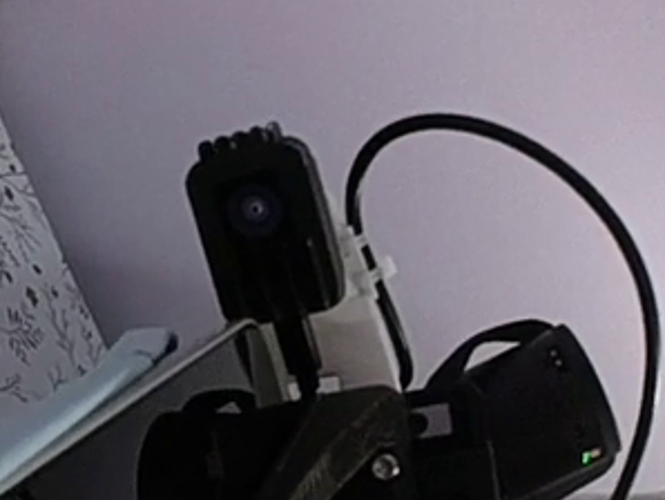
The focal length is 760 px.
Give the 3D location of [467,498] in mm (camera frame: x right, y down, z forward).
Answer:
(38, 67, 198)

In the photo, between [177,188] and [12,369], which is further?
[177,188]

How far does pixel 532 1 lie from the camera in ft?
2.34

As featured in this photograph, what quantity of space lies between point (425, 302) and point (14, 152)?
417 millimetres

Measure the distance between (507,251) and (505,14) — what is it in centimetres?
23.0

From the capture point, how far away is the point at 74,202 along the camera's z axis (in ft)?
2.37

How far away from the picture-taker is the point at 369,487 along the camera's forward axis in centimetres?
18.1

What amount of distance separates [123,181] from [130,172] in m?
0.01

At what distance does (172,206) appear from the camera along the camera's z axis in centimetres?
72.5

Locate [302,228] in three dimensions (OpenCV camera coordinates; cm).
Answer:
(-0.8, -0.6, 20.9)

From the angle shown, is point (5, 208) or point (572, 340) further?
point (5, 208)

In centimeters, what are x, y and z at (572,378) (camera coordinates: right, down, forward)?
(8.8, 4.5, 26.6)

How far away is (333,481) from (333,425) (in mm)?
16

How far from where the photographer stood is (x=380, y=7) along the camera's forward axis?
715 mm

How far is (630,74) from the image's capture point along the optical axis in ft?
2.34

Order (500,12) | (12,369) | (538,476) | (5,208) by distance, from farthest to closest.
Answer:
(500,12), (5,208), (12,369), (538,476)

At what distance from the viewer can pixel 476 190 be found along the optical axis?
28.41 inches

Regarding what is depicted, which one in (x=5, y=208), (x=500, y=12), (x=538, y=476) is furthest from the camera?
(x=500, y=12)

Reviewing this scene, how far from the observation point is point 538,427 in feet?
0.86

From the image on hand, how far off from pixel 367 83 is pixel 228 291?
53.7cm

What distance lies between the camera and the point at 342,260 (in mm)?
224

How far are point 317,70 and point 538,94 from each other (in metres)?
0.21

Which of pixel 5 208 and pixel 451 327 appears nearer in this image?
pixel 5 208
